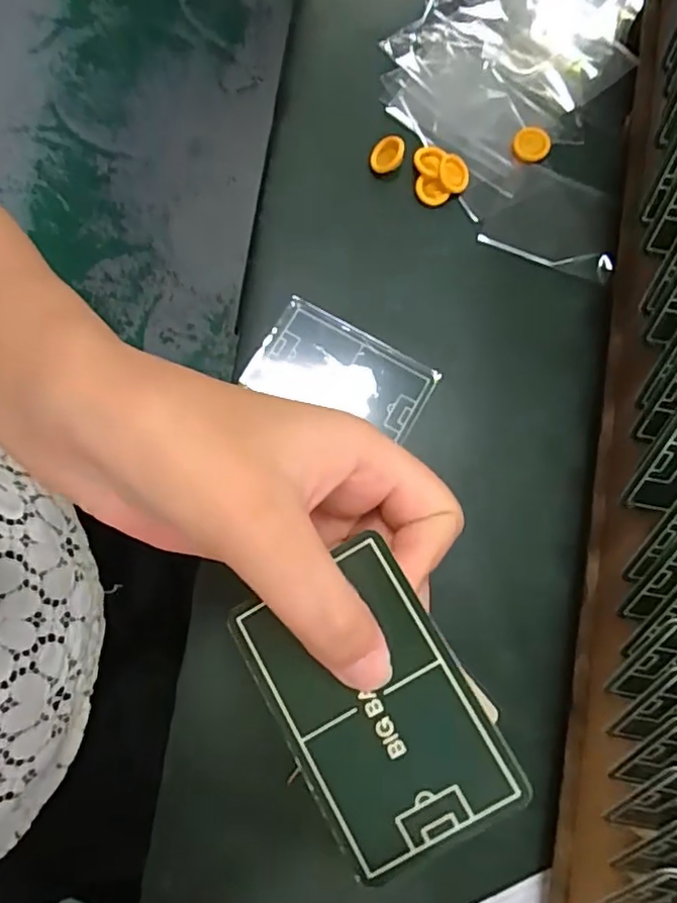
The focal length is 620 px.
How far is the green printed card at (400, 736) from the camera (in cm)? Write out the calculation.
Endpoints: (332, 551), (482, 828)
True span ~ 9.0 cm
Span in the image = sqrt((482 - 332)**2 + (828 - 551)**2) = 315 px
Depth = focal length * true span / span in the image = 620 * 9.0 / 315 = 17.7 cm
